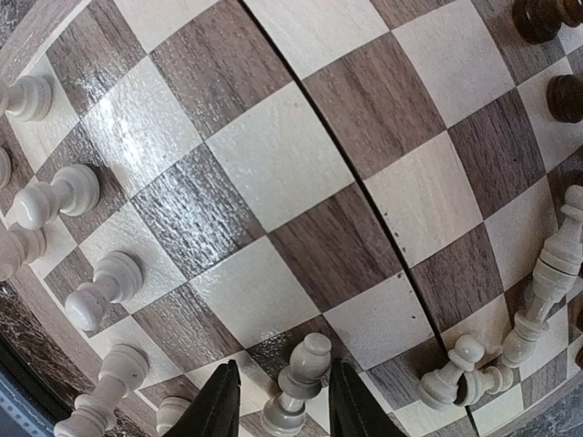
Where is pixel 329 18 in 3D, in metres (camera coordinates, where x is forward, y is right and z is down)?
(0.068, 0.012, -0.052)

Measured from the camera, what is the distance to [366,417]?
2.46 inches

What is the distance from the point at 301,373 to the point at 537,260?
0.284 ft

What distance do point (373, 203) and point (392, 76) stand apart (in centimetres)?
3.5

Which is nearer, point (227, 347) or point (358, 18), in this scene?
point (358, 18)

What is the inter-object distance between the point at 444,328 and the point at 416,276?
26 mm

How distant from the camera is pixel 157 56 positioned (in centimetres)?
7.3

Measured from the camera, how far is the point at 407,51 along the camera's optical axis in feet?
0.229

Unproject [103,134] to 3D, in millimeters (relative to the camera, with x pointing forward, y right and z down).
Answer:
(80, -53, -25)

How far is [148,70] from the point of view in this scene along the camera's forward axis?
0.074m

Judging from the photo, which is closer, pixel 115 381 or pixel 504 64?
pixel 504 64

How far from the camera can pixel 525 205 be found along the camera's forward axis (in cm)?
7.9

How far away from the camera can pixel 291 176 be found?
0.266 ft

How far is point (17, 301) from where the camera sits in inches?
5.30

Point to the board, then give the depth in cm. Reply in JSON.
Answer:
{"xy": [273, 156], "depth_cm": 8.0}

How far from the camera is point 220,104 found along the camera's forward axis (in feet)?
0.251

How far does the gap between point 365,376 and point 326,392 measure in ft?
0.053

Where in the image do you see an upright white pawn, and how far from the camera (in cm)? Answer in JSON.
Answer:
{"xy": [299, 374], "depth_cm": 8.8}
